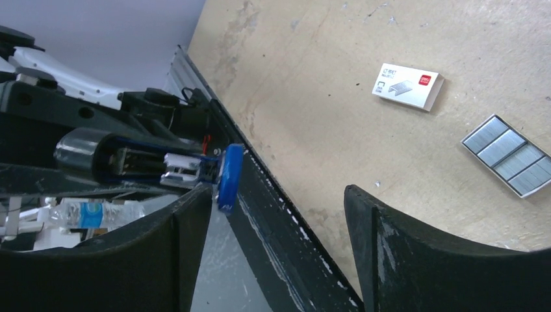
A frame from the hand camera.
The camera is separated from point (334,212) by 0.311 metres.
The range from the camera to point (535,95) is 0.194 metres.
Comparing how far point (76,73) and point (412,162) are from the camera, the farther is point (76,73).
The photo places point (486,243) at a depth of 0.206 metres.
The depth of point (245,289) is 0.402 metres.
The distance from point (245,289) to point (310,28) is 0.370 metres.
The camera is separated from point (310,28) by 0.366 metres.
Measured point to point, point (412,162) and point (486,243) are 0.082 metres apart.
